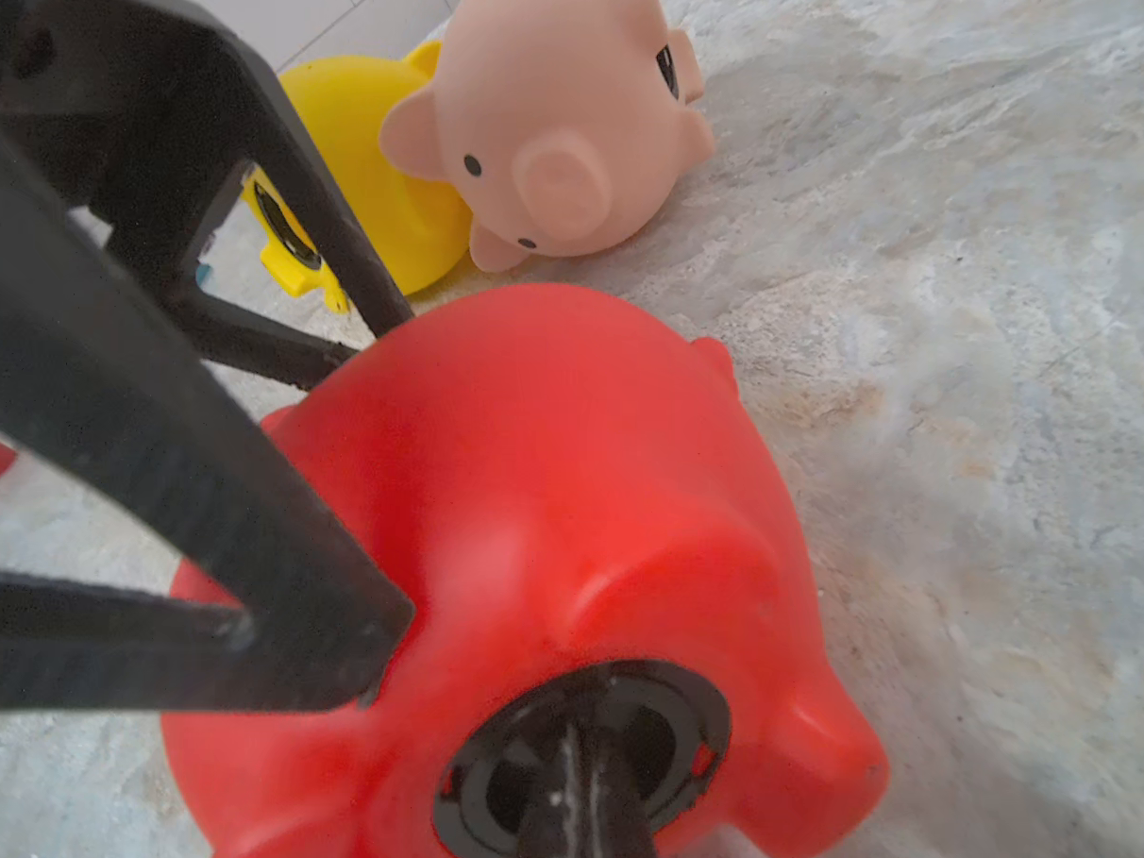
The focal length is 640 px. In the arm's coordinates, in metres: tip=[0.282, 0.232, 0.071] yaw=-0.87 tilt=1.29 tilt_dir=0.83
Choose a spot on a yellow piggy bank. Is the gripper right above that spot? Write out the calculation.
Yellow piggy bank: at (345, 92)
Spot straight below the gripper: (582, 759)
Error right in the picture: about -0.088 m
Error up in the picture: about 0.237 m
Picture right, in the arm's axes = (cos(yaw), sin(yaw)) = (cos(-0.87), sin(-0.87)) = (0.645, -0.764)
Picture up, in the arm's axes = (-sin(yaw), cos(yaw)) = (0.764, 0.645)
Move = error right * picture right + error up * picture up = -0.088 * (0.645, -0.764) + 0.237 * (0.764, 0.645) = (0.124, 0.220) m
Target = tip + move = (0.282, 0.232) + (0.124, 0.220) = (0.406, 0.452) m
Distance to move = sqrt(0.124^2 + 0.220^2) = 0.253 m
Lined up (within 0.02 m)? 0.253 >= 0.02, so no
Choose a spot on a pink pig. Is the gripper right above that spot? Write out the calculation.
Pink pig: at (546, 120)
Spot straight below the gripper: (582, 759)
Error right in the picture: about -0.006 m
Error up in the picture: about 0.185 m
Picture right, in the arm's axes = (cos(yaw), sin(yaw)) = (cos(-0.87), sin(-0.87)) = (0.645, -0.764)
Picture up, in the arm's axes = (-sin(yaw), cos(yaw)) = (0.764, 0.645)
Move = error right * picture right + error up * picture up = -0.006 * (0.645, -0.764) + 0.185 * (0.764, 0.645) = (0.137, 0.124) m
Target = tip + move = (0.282, 0.232) + (0.137, 0.124) = (0.419, 0.356) m
Distance to move = sqrt(0.137^2 + 0.124^2) = 0.185 m
Lined up (within 0.02 m)? 0.185 >= 0.02, so no
